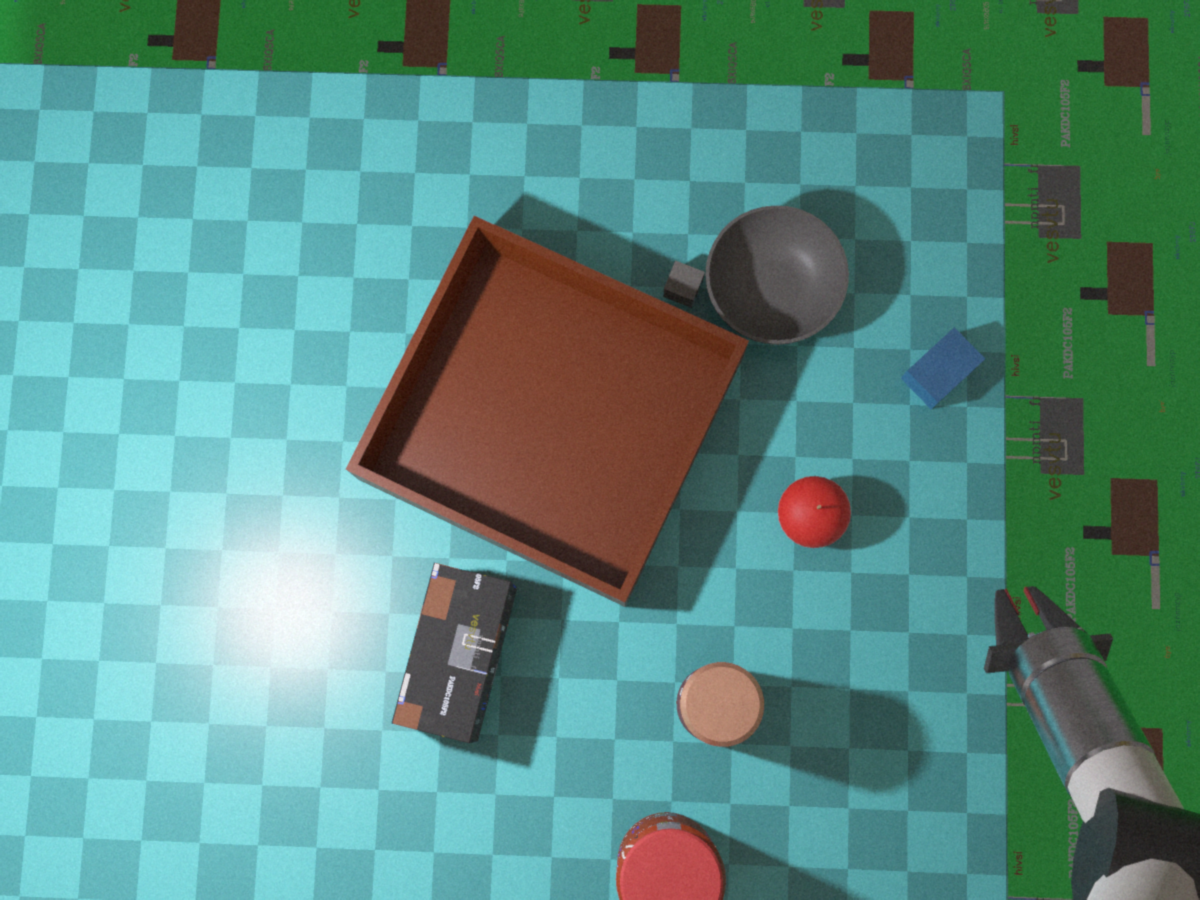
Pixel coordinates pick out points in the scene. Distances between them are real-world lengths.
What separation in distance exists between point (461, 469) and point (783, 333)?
0.31 metres

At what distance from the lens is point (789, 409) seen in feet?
4.53

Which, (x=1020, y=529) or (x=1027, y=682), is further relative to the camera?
(x=1020, y=529)

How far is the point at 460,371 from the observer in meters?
1.39

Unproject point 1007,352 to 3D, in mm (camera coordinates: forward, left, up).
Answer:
(2348, -617, 148)

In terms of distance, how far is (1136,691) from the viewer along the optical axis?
2.26 meters

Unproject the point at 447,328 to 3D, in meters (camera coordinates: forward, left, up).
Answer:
(1.395, 0.137, 0.109)

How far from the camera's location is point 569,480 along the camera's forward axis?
53.95 inches

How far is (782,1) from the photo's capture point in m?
2.45

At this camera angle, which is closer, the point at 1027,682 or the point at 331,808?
the point at 1027,682

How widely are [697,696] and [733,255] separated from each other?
408 mm

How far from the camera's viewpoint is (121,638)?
135.8 centimetres

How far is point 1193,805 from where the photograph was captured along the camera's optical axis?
2236mm

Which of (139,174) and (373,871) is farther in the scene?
(139,174)

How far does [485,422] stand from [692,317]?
20.9 centimetres

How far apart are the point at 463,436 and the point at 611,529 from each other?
156 mm

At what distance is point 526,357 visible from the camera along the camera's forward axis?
4.557ft
